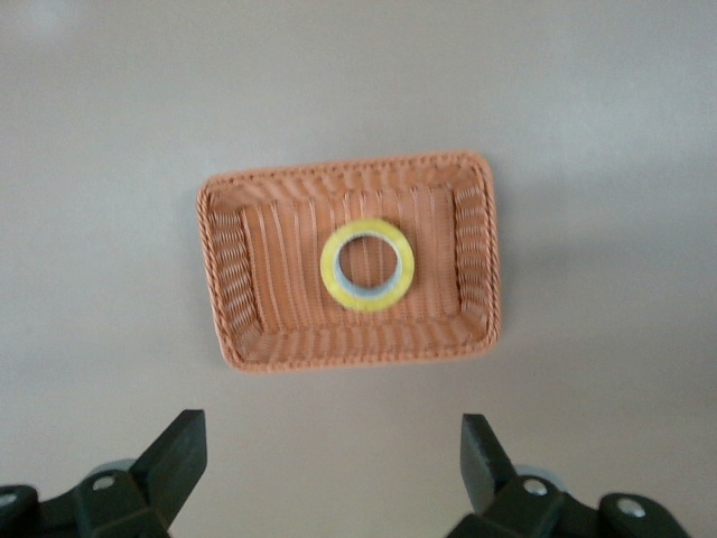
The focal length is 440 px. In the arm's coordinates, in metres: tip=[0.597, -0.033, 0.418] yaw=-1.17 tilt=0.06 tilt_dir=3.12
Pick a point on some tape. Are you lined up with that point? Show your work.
Tape: at (354, 297)
Spot straight below the gripper: (362, 275)
Offset right in the image: about -0.009 m
Offset up in the image: about -0.020 m
Image right, in the arm's axes = (cos(yaw), sin(yaw)) = (cos(-1.17), sin(-1.17)) = (0.390, -0.921)
Image up, in the arm's axes = (-sin(yaw), cos(yaw)) = (0.921, 0.390)
Move = offset right * image right + offset up * image up = -0.009 * (0.390, -0.921) + (-0.020) * (0.921, 0.390) = (-0.022, 0.000) m
New position = tip + move = (0.597, -0.033) + (-0.022, 0.000) = (0.575, -0.033) m
Distance to move = sqrt((-0.022)^2 + 0.000^2) = 0.022 m
Lined up (within 0.02 m)? 0.022 >= 0.02, so no
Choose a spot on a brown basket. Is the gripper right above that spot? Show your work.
Brown basket: at (267, 221)
Spot straight below the gripper: (362, 275)
Offset right in the image: about -0.123 m
Offset up in the image: about 0.075 m
Image right, in the arm's axes = (cos(yaw), sin(yaw)) = (cos(-1.17), sin(-1.17)) = (0.390, -0.921)
Image up, in the arm's axes = (-sin(yaw), cos(yaw)) = (0.921, 0.390)
Move = offset right * image right + offset up * image up = -0.123 * (0.390, -0.921) + 0.075 * (0.921, 0.390) = (0.021, 0.143) m
New position = tip + move = (0.597, -0.033) + (0.021, 0.143) = (0.618, 0.110) m
Distance to move = sqrt(0.021^2 + 0.143^2) = 0.145 m
Lined up (within 0.02 m)? 0.145 >= 0.02, so no
